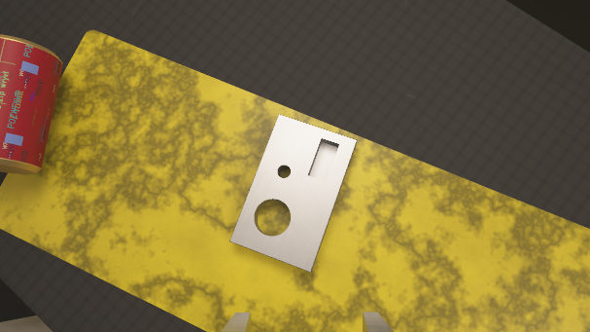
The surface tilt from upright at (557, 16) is 0 degrees.
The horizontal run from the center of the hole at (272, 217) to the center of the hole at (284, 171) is 41 mm.
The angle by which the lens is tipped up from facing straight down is 12 degrees.
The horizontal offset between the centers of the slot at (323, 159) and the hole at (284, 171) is 36 mm.
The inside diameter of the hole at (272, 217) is 32 mm.
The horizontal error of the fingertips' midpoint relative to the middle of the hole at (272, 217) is 70 mm.
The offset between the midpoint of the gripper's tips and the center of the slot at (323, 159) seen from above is 105 mm.
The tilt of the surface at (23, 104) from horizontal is 57 degrees.
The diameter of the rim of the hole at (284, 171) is 12 mm.
